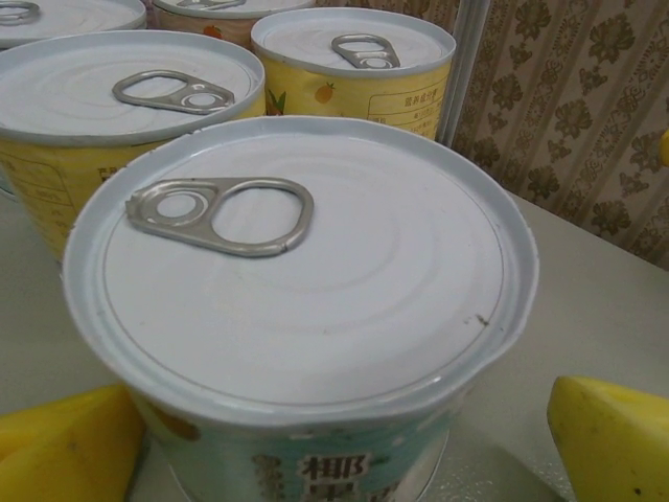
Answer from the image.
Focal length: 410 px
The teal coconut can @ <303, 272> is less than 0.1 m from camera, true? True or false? true
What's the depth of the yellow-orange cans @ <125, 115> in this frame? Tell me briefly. Roughly 0.097 m.
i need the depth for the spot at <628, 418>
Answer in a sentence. Its depth is about 0.070 m.
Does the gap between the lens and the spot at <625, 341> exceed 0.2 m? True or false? false
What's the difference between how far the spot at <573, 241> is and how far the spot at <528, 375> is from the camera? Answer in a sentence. The gap is 0.048 m.
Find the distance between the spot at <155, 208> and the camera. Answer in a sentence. I'd estimate 0.071 m.
